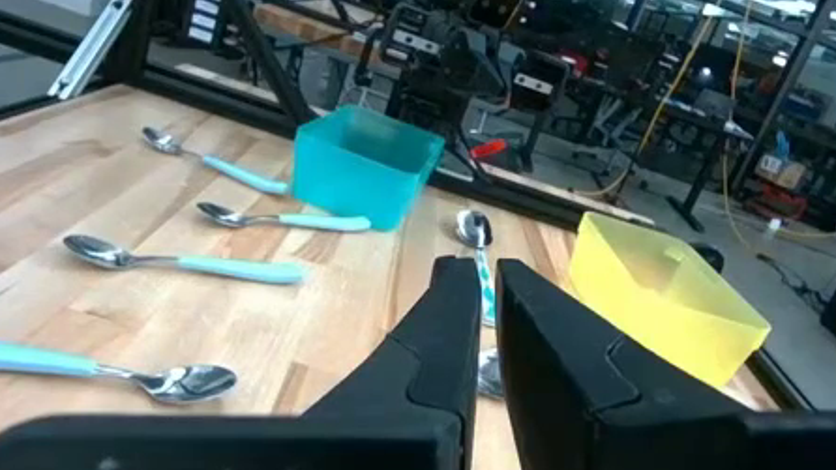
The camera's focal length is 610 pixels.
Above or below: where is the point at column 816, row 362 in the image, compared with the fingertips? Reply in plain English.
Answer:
In the image, the point at column 816, row 362 is below the fingertips.
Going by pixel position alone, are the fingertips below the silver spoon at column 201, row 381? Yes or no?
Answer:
No.
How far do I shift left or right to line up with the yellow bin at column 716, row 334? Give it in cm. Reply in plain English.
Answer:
My estimate is 21.1 cm to the right.
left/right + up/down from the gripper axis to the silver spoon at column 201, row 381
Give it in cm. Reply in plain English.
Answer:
To center the silver spoon at column 201, row 381 on the tool axis, the gripper moves 13.5 cm to the left and 14.9 cm down.
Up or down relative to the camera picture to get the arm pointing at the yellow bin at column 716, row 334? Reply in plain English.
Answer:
It has to go down to point at the yellow bin at column 716, row 334.
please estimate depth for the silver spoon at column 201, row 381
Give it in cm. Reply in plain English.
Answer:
Looks like 31.5 cm.
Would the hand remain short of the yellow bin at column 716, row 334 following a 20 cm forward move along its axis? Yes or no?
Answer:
Yes.
